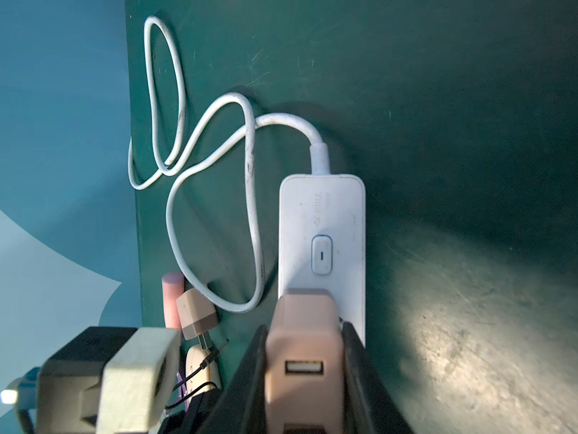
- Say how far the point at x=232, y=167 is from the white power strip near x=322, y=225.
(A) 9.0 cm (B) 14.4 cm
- B
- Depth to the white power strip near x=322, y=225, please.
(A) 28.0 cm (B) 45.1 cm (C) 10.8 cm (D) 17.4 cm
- C
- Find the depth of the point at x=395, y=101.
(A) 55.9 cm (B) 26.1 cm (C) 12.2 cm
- C
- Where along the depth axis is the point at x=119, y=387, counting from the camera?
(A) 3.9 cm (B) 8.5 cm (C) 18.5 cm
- B
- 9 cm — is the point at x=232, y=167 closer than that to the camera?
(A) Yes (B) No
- B
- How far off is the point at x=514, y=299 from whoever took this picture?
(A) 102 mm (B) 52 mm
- A
